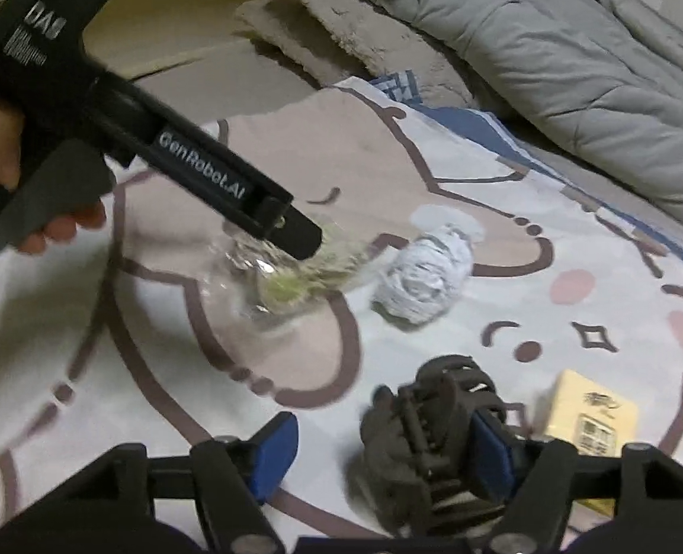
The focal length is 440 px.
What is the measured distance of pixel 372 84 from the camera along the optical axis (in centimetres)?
55.9

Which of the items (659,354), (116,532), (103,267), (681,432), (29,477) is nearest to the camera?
(116,532)

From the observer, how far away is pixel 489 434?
104 mm

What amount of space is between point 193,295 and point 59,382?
4.20 inches

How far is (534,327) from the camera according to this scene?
0.887 ft

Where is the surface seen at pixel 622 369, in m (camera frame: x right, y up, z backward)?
(0.182, -0.058, -0.240)

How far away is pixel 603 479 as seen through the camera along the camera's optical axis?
0.242ft

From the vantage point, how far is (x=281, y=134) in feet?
1.486

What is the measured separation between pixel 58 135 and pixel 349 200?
0.282 metres

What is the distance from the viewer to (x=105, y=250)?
0.310m

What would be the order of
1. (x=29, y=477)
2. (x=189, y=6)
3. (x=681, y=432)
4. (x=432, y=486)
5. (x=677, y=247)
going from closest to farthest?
(x=432, y=486)
(x=29, y=477)
(x=681, y=432)
(x=677, y=247)
(x=189, y=6)

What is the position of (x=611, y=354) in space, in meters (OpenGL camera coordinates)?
(0.178, -0.049, -0.249)

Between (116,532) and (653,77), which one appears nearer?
(116,532)

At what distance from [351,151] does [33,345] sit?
347mm

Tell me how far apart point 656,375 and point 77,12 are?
1.156 feet

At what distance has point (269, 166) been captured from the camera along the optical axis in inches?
16.81

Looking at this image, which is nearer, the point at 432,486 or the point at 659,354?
the point at 432,486

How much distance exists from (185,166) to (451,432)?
121mm

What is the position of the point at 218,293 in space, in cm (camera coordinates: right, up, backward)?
(-8.1, -1.0, -28.5)

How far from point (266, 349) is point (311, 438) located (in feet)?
0.212

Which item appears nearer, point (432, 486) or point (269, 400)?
point (432, 486)

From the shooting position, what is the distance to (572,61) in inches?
19.21

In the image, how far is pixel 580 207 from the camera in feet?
1.204
